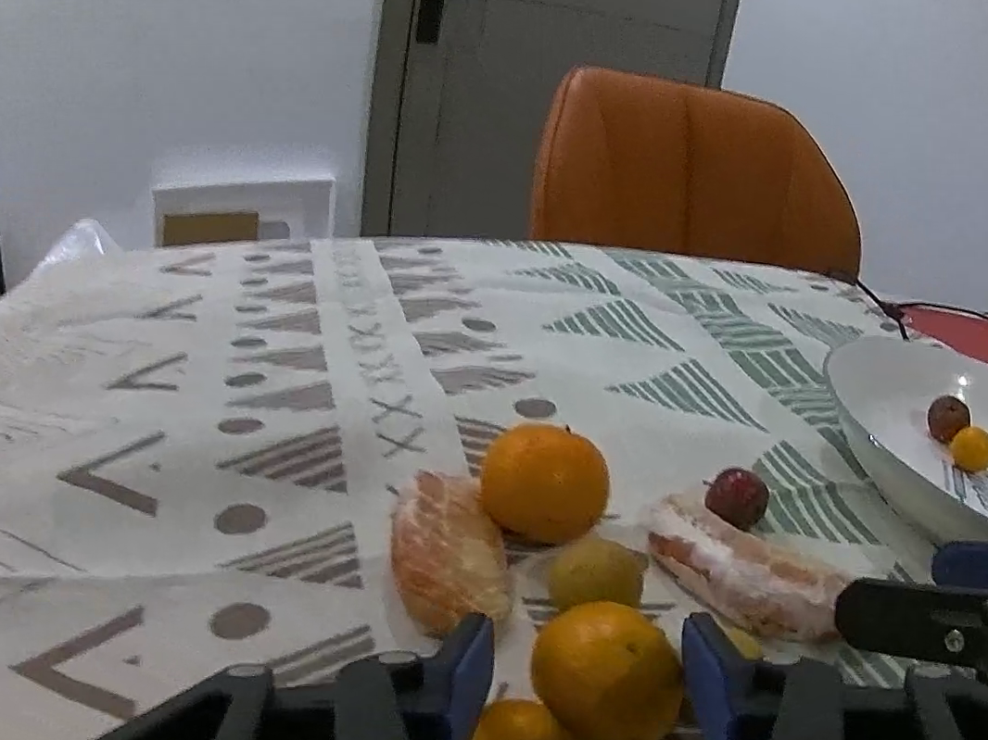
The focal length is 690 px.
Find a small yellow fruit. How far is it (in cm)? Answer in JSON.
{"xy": [971, 450], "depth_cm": 30.9}
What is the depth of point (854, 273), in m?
0.853
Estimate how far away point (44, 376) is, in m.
0.254
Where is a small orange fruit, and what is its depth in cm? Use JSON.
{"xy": [544, 479], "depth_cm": 21.5}
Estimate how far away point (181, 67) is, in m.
1.163
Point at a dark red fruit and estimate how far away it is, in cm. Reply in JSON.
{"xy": [735, 495], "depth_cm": 24.5}
